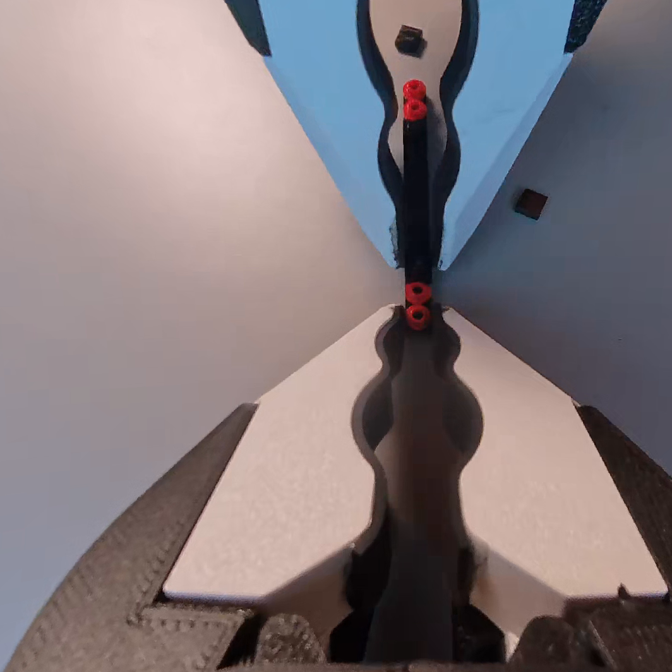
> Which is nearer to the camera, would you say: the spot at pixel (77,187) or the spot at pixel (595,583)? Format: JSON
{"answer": "spot at pixel (595,583)"}
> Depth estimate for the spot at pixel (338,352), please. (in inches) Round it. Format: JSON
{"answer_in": 4}
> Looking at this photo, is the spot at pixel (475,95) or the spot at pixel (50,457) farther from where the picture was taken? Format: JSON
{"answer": "spot at pixel (50,457)"}
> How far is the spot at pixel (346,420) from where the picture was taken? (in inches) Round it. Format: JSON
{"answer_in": 4}
